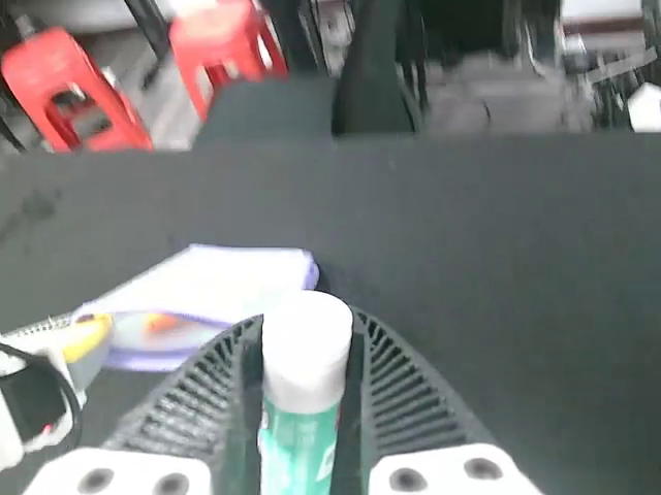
Query: Okay, the point at (x=208, y=185) versus the glue stick located at (x=302, y=407): which one's closer to the camera?
Result: The glue stick located at (x=302, y=407) is the nearer one.
Query: Can you tell how far the point at (x=237, y=367) is from the camera? Roughly is fine.
Result: 4 in, roughly.
Query: How far does the camera sit from the point at (x=165, y=125)? Roughly is fine.
Result: 71 in or so.
Query: farther from camera: the point at (x=307, y=150) than the point at (x=459, y=250)? Yes or no?
Result: yes
Query: Next: the point at (x=452, y=429) or the point at (x=546, y=301), which is closer to the camera?
Result: the point at (x=452, y=429)
